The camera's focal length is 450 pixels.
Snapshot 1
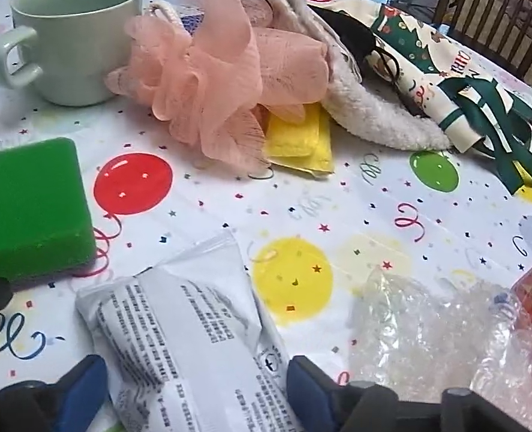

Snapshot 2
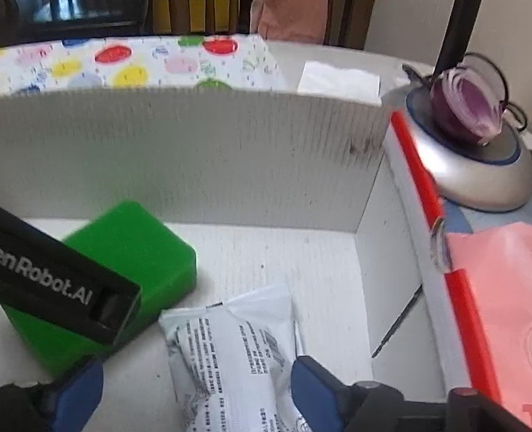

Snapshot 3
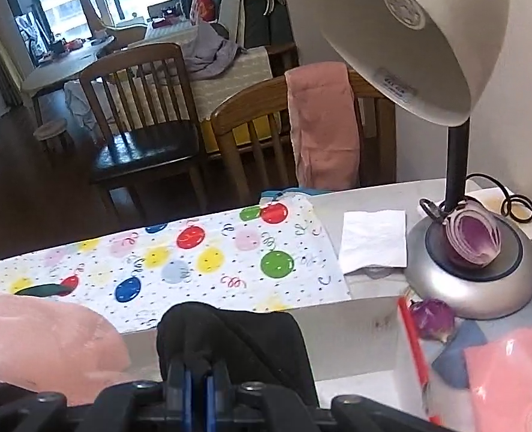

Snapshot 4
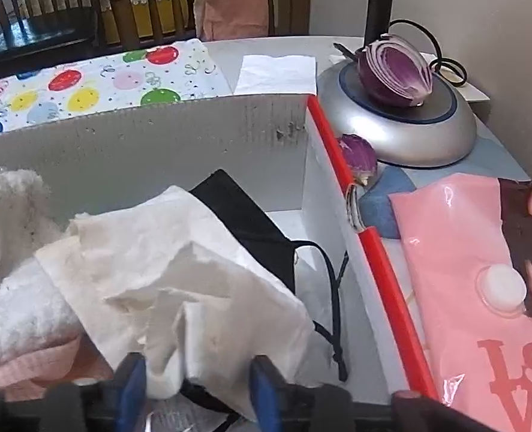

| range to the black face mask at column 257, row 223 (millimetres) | 256 |
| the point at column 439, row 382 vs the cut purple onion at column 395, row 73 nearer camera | point at column 439, row 382 |
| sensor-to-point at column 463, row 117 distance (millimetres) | 418 |
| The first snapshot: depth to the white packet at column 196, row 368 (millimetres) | 133 |
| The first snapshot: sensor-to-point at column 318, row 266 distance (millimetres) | 230 |
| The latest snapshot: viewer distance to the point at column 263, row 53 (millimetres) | 536 |
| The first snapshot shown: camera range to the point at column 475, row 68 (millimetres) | 378 |
